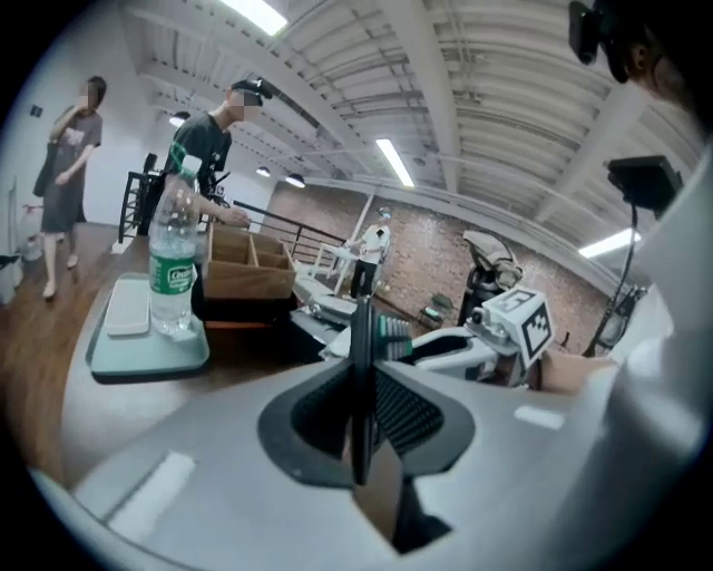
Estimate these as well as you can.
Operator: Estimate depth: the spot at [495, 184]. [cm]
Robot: About 227.5 cm.
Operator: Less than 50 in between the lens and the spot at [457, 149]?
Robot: No.
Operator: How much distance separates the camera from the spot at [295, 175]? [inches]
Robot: About 151.8 in.
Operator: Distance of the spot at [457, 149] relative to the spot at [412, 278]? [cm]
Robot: About 262.7 cm.
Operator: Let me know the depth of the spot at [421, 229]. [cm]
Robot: About 364.5 cm.
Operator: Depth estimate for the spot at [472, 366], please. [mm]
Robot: About 150 mm.
